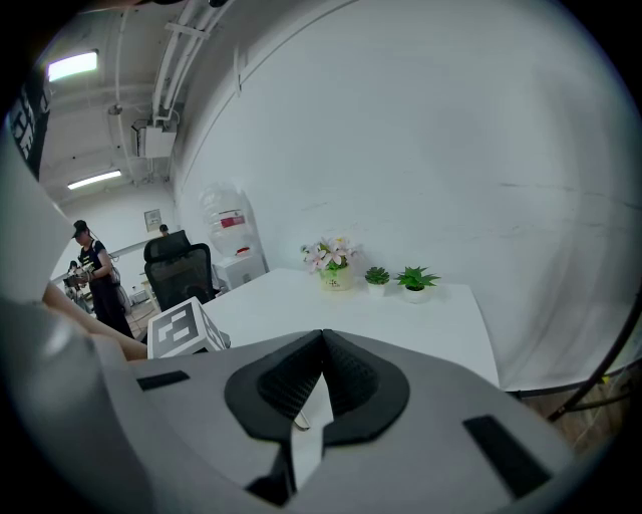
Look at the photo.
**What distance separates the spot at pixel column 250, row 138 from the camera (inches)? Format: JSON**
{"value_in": 30.6}

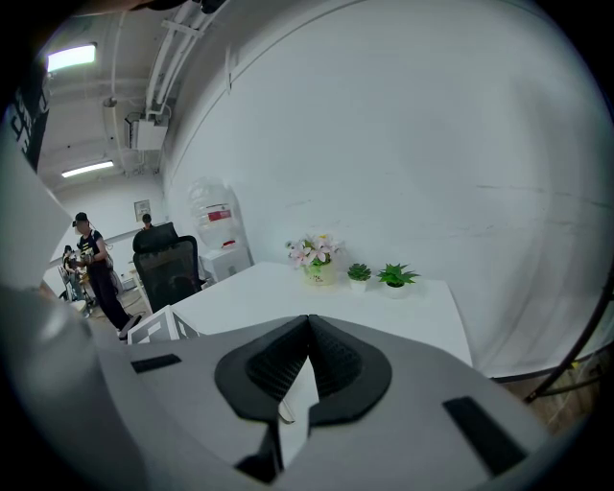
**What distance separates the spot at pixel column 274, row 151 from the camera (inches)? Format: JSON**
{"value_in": 26.1}

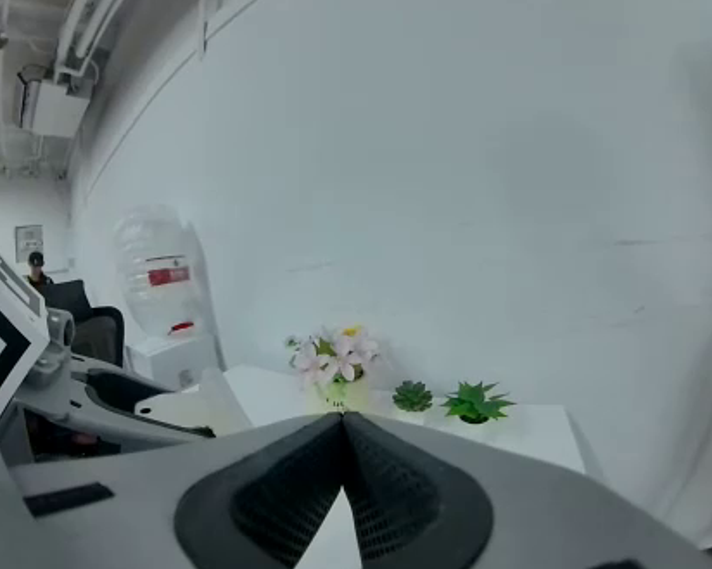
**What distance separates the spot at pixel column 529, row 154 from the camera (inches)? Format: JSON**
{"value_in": 17.1}

